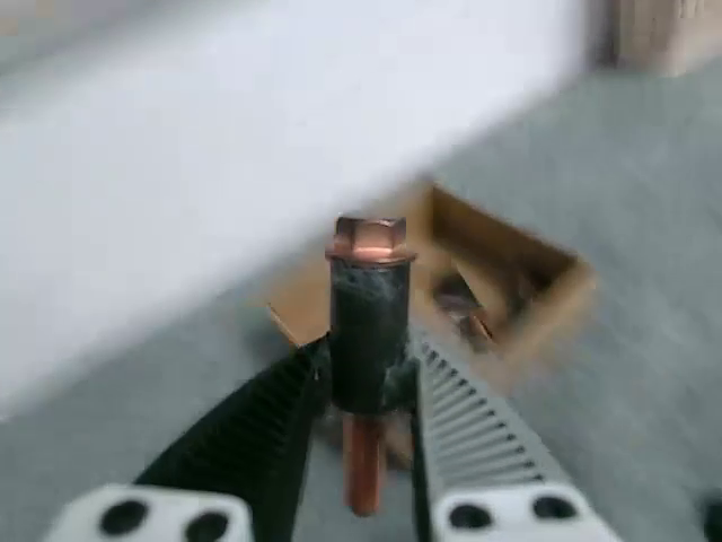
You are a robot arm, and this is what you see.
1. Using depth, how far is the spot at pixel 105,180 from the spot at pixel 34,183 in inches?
1.7 inches
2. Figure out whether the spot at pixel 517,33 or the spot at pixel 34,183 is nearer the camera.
the spot at pixel 34,183
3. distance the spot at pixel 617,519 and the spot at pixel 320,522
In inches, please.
6.1 inches
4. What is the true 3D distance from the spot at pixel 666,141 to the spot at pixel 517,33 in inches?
7.0 inches
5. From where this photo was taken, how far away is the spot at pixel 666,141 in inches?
16.9 inches
